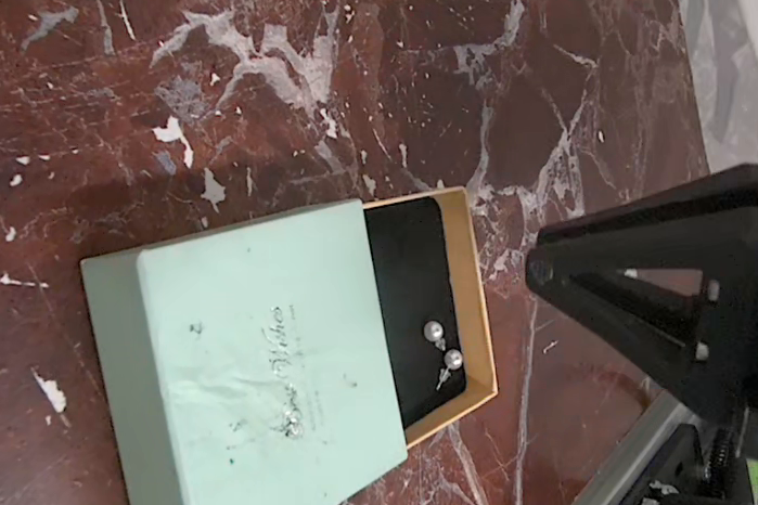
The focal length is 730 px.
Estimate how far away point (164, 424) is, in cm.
19.9
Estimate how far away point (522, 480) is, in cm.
38.8
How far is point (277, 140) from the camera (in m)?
0.285
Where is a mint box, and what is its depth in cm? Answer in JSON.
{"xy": [239, 334], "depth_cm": 21.7}
